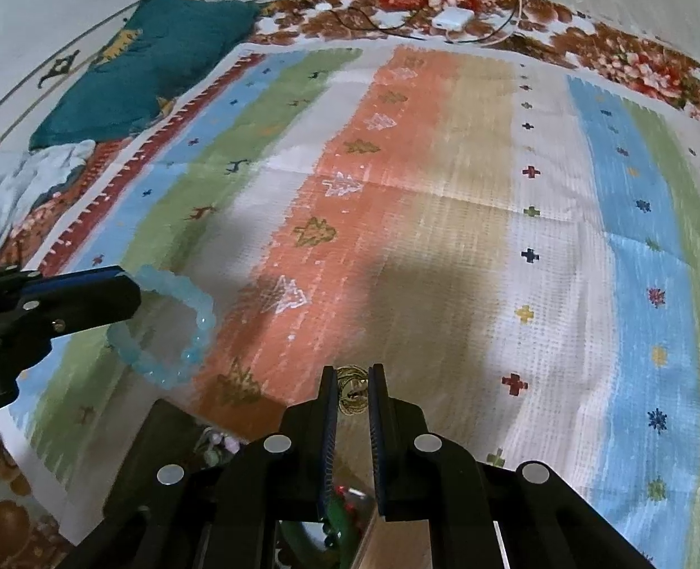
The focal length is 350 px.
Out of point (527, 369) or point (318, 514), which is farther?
point (527, 369)

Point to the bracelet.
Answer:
[193,322]

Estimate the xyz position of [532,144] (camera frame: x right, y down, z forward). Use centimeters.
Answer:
(22.1, -17.4, 35.7)

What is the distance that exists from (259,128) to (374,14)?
52.9 centimetres

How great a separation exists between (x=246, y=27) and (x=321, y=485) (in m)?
0.999

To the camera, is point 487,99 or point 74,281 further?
point 487,99

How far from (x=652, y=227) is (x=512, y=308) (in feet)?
0.718

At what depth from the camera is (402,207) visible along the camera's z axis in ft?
1.057

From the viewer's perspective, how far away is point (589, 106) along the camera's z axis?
0.401m

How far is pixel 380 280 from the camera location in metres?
0.281

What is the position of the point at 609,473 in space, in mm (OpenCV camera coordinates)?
(180, 130, 163)

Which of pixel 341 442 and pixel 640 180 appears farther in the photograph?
pixel 640 180

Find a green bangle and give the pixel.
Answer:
(342, 530)

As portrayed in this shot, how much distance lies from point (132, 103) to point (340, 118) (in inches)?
17.67

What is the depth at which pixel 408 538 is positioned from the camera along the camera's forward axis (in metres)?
0.169

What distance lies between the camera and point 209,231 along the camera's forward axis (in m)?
0.341

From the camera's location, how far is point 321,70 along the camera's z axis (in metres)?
0.531

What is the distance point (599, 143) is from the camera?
1.141ft

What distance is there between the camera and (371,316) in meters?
0.265
